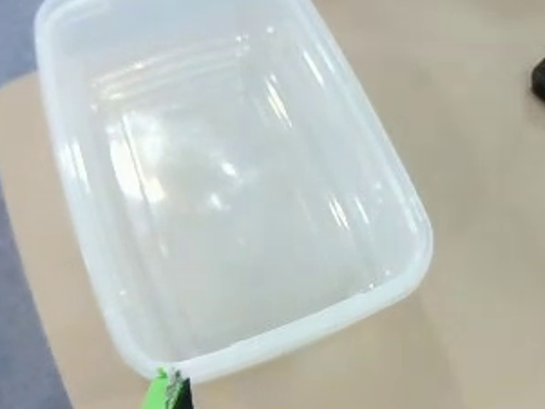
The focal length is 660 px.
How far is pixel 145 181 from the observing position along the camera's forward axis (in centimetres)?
53.9

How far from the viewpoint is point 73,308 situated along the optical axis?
0.504 metres

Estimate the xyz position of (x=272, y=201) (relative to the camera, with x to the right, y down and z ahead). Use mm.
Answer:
(0, -2, 533)

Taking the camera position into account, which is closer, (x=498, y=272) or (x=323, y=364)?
(x=323, y=364)

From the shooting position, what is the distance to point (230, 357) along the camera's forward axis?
36.6cm

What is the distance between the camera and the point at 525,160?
564 mm

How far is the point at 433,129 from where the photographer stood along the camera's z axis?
1.896ft

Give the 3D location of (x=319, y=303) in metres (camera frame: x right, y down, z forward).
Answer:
(0.035, 0.075, 0.496)

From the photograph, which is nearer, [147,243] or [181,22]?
[147,243]

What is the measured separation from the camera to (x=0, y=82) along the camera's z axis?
1.717m

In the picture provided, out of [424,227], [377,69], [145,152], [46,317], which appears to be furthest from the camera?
[377,69]

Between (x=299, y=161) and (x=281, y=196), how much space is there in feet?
0.120

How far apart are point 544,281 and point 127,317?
33.5cm

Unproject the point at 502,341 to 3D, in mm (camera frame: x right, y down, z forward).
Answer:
(179, 108, 487)

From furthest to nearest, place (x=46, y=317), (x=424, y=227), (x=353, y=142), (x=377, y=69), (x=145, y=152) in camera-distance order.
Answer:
(x=377, y=69) > (x=145, y=152) > (x=46, y=317) > (x=353, y=142) > (x=424, y=227)

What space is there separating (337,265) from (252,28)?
233 millimetres

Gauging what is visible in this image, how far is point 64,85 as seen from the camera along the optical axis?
1.619 ft

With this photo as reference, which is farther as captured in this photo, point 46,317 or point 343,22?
point 343,22

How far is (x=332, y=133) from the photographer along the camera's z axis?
19.97 inches

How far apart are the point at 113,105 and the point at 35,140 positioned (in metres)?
0.081

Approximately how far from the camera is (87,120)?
548 mm

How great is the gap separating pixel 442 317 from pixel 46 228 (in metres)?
0.333
